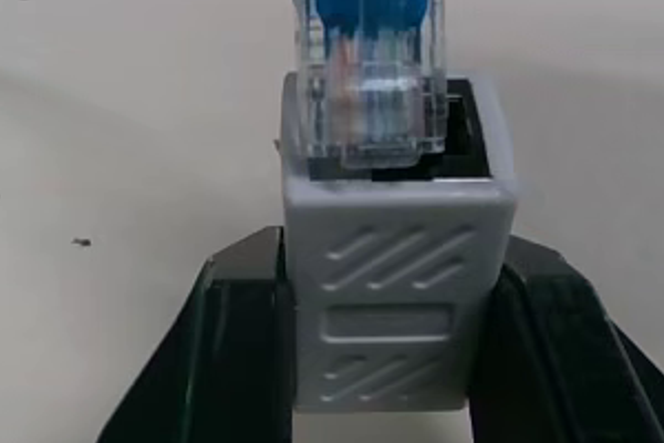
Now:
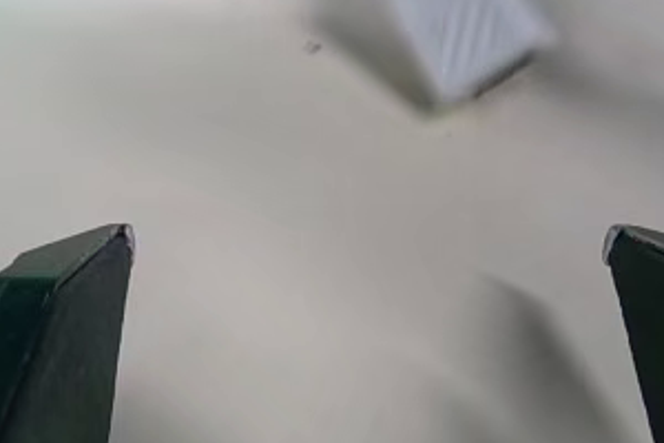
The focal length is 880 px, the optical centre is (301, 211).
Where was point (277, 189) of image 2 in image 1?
out of view
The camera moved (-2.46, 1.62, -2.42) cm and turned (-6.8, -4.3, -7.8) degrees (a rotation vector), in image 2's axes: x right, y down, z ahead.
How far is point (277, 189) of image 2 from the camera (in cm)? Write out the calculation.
Same point in image 1: out of view, so can't triangulate
Depth ~ 13.2 cm
